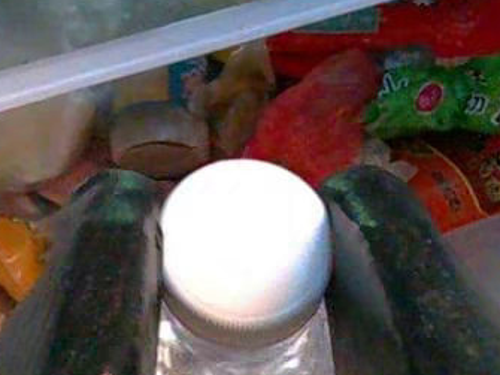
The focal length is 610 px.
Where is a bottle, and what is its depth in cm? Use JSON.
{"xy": [273, 365], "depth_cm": 10.2}
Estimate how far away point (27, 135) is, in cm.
44.1
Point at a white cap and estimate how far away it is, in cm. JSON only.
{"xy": [247, 251], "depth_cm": 8.4}
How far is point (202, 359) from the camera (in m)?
0.100
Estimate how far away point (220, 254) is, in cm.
8.4
